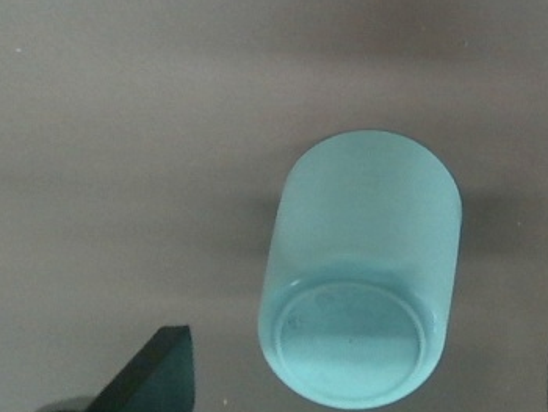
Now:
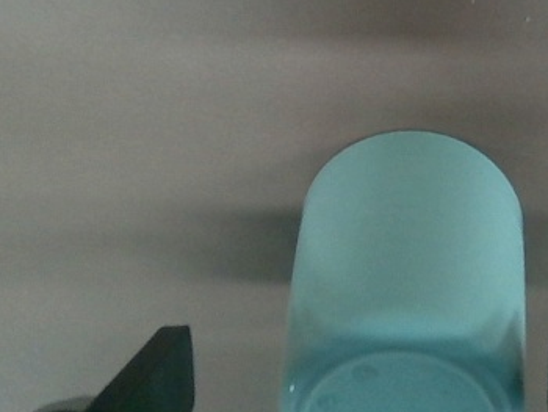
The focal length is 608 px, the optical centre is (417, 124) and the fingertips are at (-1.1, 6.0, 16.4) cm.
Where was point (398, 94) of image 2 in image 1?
[364, 101]
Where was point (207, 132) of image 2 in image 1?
[205, 127]
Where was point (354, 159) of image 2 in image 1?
[326, 151]
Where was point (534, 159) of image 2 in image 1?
[475, 156]
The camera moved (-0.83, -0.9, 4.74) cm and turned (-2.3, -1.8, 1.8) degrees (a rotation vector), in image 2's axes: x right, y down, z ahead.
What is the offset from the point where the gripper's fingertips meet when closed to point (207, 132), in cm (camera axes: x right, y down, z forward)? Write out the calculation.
Match in image 1: (205, 127)
Lens distortion: small
Corrected for the turn = (205, 127) rotated by (2.3, 1.8, -1.8) degrees = (226, 109)
Disparity in y = 109 − 132 = -23 px
Pixels from centre = 109 − 124 = -15 px
Depth = (focal length × move down − pixels from centre × move ahead) ÷ disparity = (608 × (-0.9) − (-15) × 4.74) ÷ (-23) = (-547.2 − (-71.1)) ÷ (-23) = -476.1 ÷ (-23) = 20.7 cm
Right of the camera = (x − centre x) × depth ÷ focal length = (207 − 417) × 20.7 ÷ 608 = -7.1 cm
Down from the camera = (y − centre y) × depth ÷ focal length = (132 − 124) × 20.7 ÷ 608 = 0.3 cm
From the fingertips = (right, down, depth) − fingertips = (-7.1, 0.3, 20.7) − (-1.1, 6.0, 16.4) = (-6.0, -5.7, 4.3) cm
Between the fingers? no
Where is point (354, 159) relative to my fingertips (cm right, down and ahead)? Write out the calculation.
Match in image 1: (326, 151)
Lens distortion: small
Corrected for the turn = (326, 151) rotated by (2.3, 1.8, -1.8) degrees = (346, 129)
Disparity in y = 129 − 159 = -30 px
Pixels from centre = 129 − 124 = 5 px
Depth = (focal length × move down − pixels from centre × move ahead) ÷ disparity = (608 × (-0.9) − 5 × 4.74) ÷ (-30) = (-547.2 − 23.7) ÷ (-30) = -570.9 ÷ (-30) = 19.0 cm
Right of the camera = (x − centre x) × depth ÷ focal length = (354 − 417) × 19.0 ÷ 608 = -2.0 cm
Down from the camera = (y − centre y) × depth ÷ focal length = (159 − 124) × 19.0 ÷ 608 = 1.1 cm
From the fingertips = (right, down, depth) − fingertips = (-2.0, 1.1, 19.0) − (-1.1, 6.0, 16.4) = (-0.9, -4.9, 2.6) cm
Between the fingers? no
